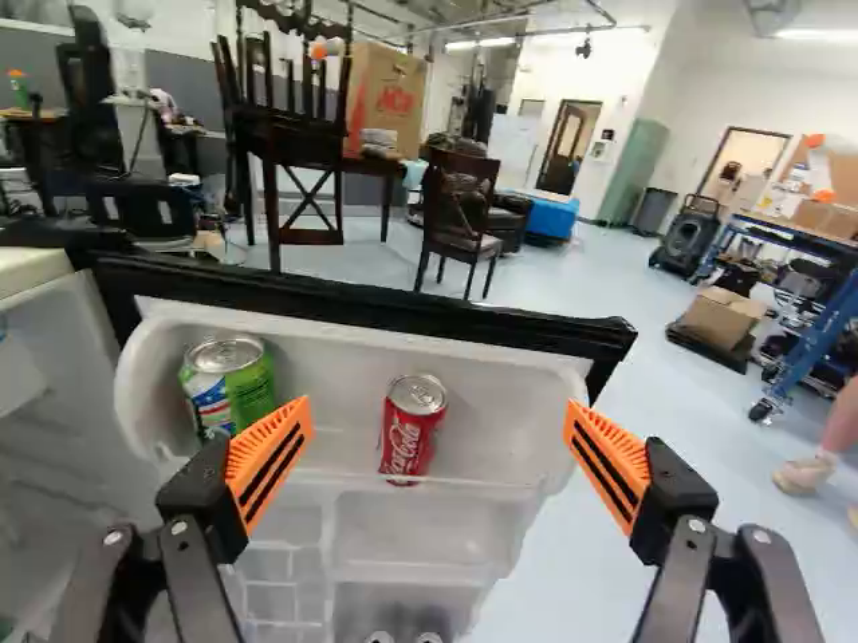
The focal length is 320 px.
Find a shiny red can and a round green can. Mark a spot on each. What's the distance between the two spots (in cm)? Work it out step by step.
Shiny red can: at (412, 430), depth ≈ 27.0 cm
Round green can: at (232, 386), depth ≈ 24.2 cm
Gap across the image ≈ 14.0 cm
Depth gap = 27.0 − 24.2 = 2.8 cm
Total distance = √(gap across the image² + depth gap²) = √(14.0² + 2.8²) = 14.3 cm
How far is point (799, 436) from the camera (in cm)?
159.0
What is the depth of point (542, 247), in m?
3.937
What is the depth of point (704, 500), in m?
0.085
